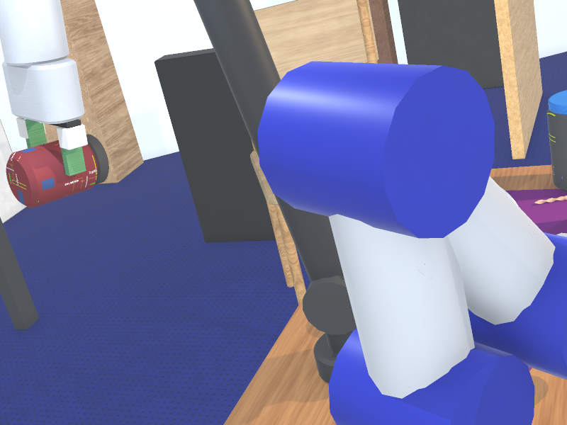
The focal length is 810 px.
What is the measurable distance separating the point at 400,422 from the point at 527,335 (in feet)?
0.384

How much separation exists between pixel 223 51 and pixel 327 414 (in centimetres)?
39.5

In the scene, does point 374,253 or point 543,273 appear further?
point 543,273

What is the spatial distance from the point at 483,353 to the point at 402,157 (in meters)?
0.186

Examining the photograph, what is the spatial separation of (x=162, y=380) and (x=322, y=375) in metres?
1.388

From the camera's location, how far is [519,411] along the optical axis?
2.005 feet

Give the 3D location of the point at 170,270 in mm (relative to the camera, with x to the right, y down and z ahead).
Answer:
(-398, 203, 2867)

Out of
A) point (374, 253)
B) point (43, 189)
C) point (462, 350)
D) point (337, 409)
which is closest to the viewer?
point (374, 253)

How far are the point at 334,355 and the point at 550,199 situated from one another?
19.43 inches

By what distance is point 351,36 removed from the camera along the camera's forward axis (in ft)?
7.593

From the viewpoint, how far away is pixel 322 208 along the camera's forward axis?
0.547 metres

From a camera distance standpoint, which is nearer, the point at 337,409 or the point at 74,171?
the point at 337,409

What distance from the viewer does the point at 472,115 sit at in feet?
1.693

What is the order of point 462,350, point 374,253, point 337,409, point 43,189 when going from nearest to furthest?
1. point 374,253
2. point 462,350
3. point 337,409
4. point 43,189

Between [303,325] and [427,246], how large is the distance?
530 millimetres

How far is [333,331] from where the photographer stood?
88.2 cm

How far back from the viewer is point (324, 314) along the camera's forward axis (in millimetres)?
875

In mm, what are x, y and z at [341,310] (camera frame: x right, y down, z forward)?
(62, 105, 867)

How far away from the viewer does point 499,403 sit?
1.940 feet

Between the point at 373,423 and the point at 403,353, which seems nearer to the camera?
the point at 403,353

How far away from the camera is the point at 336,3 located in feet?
7.464

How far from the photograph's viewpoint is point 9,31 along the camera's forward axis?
2.787 ft

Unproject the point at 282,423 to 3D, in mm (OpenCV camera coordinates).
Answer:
(-1, 226, 873)
